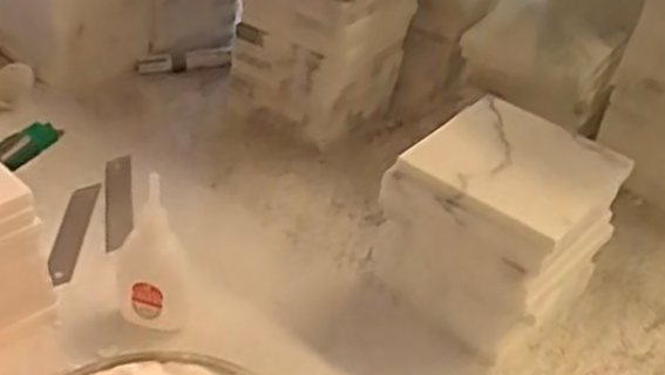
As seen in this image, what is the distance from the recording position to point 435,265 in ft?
1.610

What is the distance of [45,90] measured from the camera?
0.679m

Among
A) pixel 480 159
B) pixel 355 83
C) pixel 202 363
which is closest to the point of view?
pixel 202 363

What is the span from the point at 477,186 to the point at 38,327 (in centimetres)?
26.4

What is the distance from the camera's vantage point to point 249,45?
2.117 feet

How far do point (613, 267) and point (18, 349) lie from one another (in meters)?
0.391

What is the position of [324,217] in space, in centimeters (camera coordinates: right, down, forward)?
(-0.6, 2.2, 59.6)

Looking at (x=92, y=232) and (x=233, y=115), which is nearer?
(x=92, y=232)

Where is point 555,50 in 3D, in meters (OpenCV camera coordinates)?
(0.174, -0.107, 0.643)

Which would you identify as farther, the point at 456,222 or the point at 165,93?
the point at 165,93

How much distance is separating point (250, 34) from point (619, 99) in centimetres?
28.5

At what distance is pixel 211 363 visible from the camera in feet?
1.378

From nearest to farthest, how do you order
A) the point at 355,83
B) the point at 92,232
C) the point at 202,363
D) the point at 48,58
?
the point at 202,363 < the point at 92,232 < the point at 355,83 < the point at 48,58

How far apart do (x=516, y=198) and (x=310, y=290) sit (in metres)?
0.157

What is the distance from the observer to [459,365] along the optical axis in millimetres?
489

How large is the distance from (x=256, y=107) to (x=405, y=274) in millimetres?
236

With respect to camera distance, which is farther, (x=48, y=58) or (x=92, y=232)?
(x=48, y=58)

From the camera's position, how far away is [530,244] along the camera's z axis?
1.405 feet

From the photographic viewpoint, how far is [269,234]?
22.62 inches

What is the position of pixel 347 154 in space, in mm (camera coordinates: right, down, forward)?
(12, -27, 656)

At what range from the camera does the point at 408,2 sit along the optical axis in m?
0.652

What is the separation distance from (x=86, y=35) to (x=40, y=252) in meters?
0.300

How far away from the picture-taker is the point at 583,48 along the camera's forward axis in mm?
631
